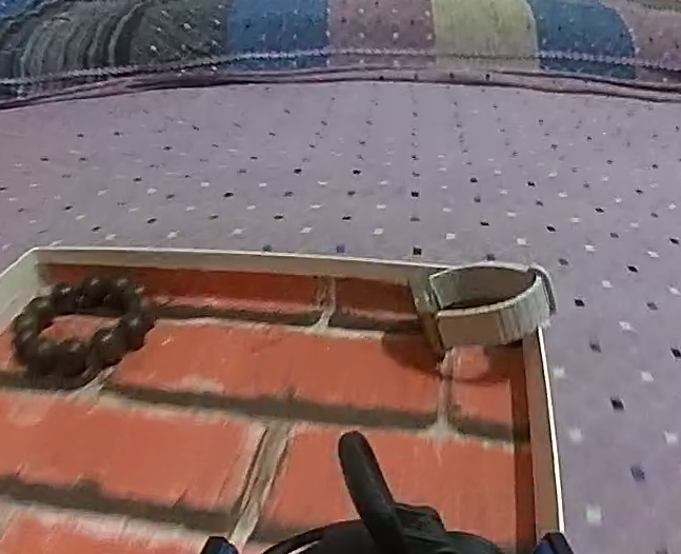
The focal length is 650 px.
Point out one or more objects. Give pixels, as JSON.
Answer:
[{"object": "beige band", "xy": [491, 297]}, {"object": "brown bead bracelet", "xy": [82, 331]}]

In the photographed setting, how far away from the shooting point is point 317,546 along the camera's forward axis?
110 mm

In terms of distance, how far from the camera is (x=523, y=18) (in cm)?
95.9

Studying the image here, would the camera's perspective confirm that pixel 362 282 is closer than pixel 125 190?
Yes

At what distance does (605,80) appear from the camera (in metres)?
0.947

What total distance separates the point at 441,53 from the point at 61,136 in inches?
22.15

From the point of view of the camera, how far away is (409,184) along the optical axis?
0.568m

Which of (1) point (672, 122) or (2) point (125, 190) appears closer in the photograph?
(2) point (125, 190)

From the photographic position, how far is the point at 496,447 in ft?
0.934

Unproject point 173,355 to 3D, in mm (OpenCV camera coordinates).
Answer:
(-94, 42, 355)

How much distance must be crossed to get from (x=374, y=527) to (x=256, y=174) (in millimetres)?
519

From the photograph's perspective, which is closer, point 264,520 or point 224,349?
point 264,520

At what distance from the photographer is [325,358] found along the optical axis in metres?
0.350

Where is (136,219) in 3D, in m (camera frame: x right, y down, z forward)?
(-0.169, -0.051, 0.522)

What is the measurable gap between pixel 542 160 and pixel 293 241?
0.327 m

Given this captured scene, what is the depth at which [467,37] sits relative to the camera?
0.958 m

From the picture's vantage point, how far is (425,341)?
0.362m

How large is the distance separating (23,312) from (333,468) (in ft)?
0.835
